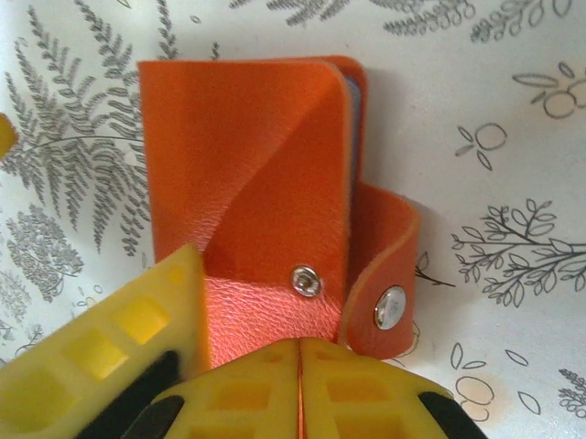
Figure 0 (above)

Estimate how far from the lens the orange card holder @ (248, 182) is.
around 9.1 centimetres

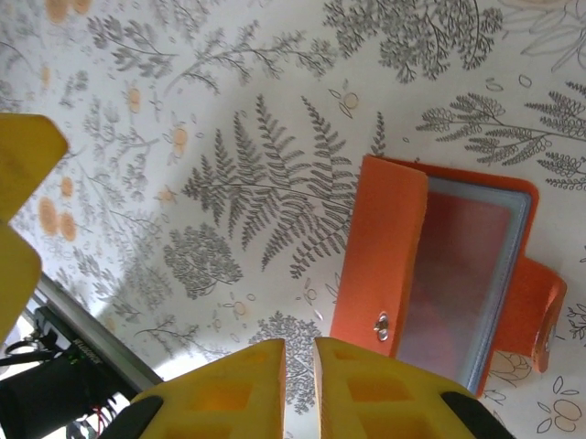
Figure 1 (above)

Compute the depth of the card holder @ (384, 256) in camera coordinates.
around 15.1 centimetres

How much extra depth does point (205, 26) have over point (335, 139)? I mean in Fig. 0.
around 2.6 centimetres

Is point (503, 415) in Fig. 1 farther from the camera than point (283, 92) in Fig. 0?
yes

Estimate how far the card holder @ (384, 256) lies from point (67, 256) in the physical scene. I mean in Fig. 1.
around 33.5 centimetres

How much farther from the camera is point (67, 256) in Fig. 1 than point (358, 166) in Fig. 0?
26.6 centimetres

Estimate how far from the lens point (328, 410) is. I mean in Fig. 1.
around 6.4 centimetres

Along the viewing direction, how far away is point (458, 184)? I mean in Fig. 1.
around 15.2 centimetres

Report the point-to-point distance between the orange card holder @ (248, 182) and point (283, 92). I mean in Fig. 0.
around 2.4 centimetres

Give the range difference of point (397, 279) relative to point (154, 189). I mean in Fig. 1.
around -12.2 centimetres

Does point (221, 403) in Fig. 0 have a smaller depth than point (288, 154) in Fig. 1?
yes

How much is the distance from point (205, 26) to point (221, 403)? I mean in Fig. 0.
around 9.9 centimetres

